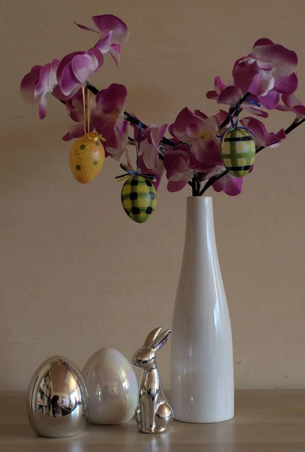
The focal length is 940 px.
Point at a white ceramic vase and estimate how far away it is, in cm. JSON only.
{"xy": [200, 325], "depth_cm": 106.9}
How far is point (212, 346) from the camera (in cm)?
106.9
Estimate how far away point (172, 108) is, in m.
1.231
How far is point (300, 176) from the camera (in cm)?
124.2
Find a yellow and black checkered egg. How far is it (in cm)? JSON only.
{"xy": [238, 151], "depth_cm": 99.2}
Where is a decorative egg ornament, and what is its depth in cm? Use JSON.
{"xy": [57, 399], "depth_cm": 101.7}
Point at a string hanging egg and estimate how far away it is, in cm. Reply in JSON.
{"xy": [138, 190], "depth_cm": 103.3}
